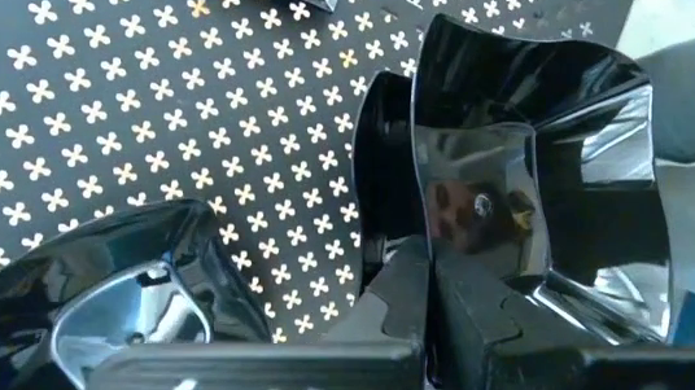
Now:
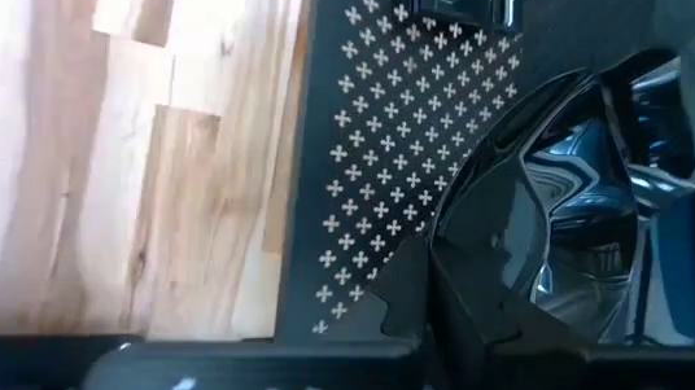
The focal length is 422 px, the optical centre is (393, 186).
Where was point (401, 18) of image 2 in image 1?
out of view
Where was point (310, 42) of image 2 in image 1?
out of view
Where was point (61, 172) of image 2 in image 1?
out of view
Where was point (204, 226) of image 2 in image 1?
hidden
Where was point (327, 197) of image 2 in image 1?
out of view
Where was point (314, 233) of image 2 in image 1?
out of view
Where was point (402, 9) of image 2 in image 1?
out of view
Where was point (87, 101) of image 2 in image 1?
out of view
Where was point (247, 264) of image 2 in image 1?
hidden
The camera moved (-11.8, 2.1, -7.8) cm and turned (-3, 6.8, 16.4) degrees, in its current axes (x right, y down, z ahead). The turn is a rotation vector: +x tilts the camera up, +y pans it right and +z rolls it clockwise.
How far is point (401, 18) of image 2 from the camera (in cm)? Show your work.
In image 1: out of view, so can't triangulate
Estimated depth ≈ 20.6 cm
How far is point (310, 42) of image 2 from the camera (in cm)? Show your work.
In image 1: out of view, so can't triangulate
Estimated depth ≈ 19.0 cm
